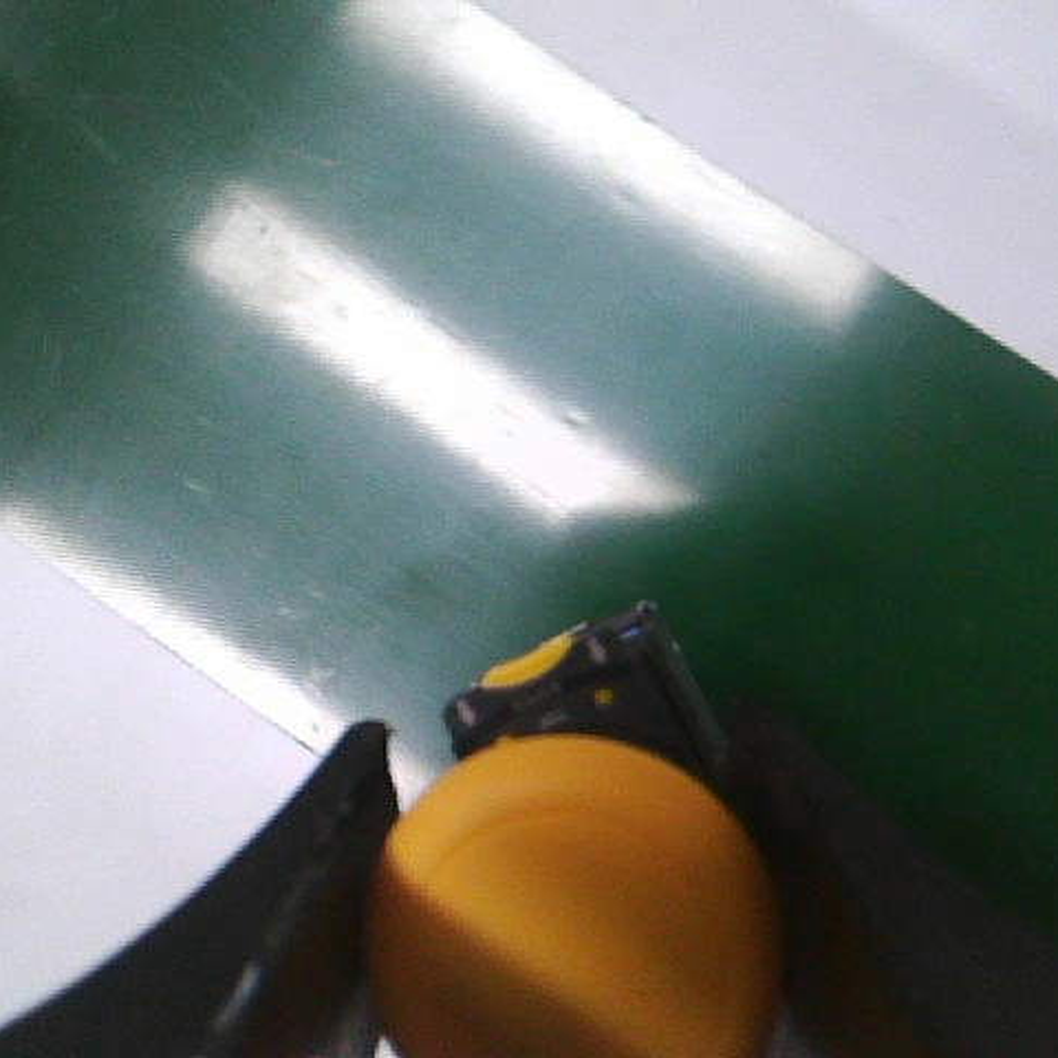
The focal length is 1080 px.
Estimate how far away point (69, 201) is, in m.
0.198
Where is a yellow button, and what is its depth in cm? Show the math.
Pixel: (571, 904)
Opposite edges: (371, 897), (772, 897)
Apparent span = 772 - 371 = 401 px
Actual span ≈ 3.3 cm
Depth = focal length * actual span / apparent span = 1080 * 3.3 / 401 = 8.9 cm
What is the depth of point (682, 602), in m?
0.188
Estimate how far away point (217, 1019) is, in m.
0.065
